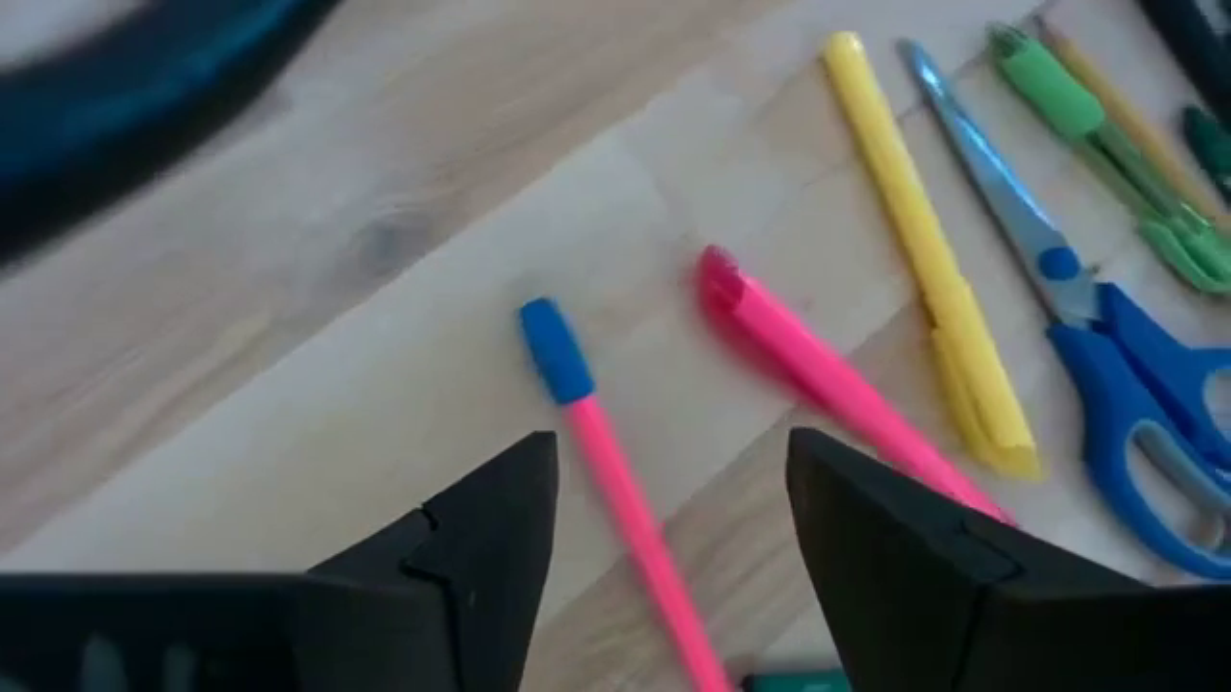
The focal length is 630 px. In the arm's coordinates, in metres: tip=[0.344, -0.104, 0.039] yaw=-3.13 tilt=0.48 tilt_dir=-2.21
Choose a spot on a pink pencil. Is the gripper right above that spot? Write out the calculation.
Pink pencil: pixel (579, 393)
Going straight down, the gripper lands at: (608, 436)
Gap right in the image: about -0.007 m
Gap up in the image: about 0.011 m
Image right, in the arm's axes = (cos(yaw), sin(yaw)) = (cos(-3.13), sin(-3.13)) = (-1.000, -0.012)
Image up, in the arm's axes = (-sin(yaw), cos(yaw)) = (0.012, -1.000)
Move = gap right * image right + gap up * image up = -0.007 * (-1.000, -0.012) + 0.011 * (0.012, -1.000) = (0.007, -0.011) m
New position = tip + move = (0.344, -0.104) + (0.007, -0.011) = (0.351, -0.115) m
Distance to move = sqrt(0.007^2 + (-0.011)^2) = 0.013 m
Lined up (within 0.02 m)? 0.013 < 0.02, so yes
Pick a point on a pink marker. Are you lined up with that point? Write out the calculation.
Pink marker: pixel (828, 387)
Going straight down, the gripper lands at: (608, 436)
Gap right in the image: about 0.058 m
Gap up in the image: about 0.011 m
Image right, in the arm's axes = (cos(yaw), sin(yaw)) = (cos(-3.13), sin(-3.13)) = (-1.000, -0.012)
Image up, in the arm's axes = (-sin(yaw), cos(yaw)) = (0.012, -1.000)
Move = gap right * image right + gap up * image up = 0.058 * (-1.000, -0.012) + 0.011 * (0.012, -1.000) = (-0.058, -0.012) m
New position = tip + move = (0.344, -0.104) + (-0.058, -0.012) = (0.286, -0.116) m
Distance to move = sqrt((-0.058)^2 + (-0.012)^2) = 0.059 m
Lined up (within 0.02 m)? 0.059 >= 0.02, so no
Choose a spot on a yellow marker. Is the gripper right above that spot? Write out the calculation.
Yellow marker: pixel (924, 252)
Going straight down, the gripper lands at: (608, 436)
Gap right in the image: about 0.091 m
Gap up in the image: about 0.048 m
Image right, in the arm's axes = (cos(yaw), sin(yaw)) = (cos(-3.13), sin(-3.13)) = (-1.000, -0.012)
Image up, in the arm's axes = (-sin(yaw), cos(yaw)) = (0.012, -1.000)
Move = gap right * image right + gap up * image up = 0.091 * (-1.000, -0.012) + 0.048 * (0.012, -1.000) = (-0.090, -0.049) m
New position = tip + move = (0.344, -0.104) + (-0.090, -0.049) = (0.254, -0.153) m
Distance to move = sqrt((-0.090)^2 + (-0.049)^2) = 0.102 m
Lined up (within 0.02 m)? 0.102 >= 0.02, so no
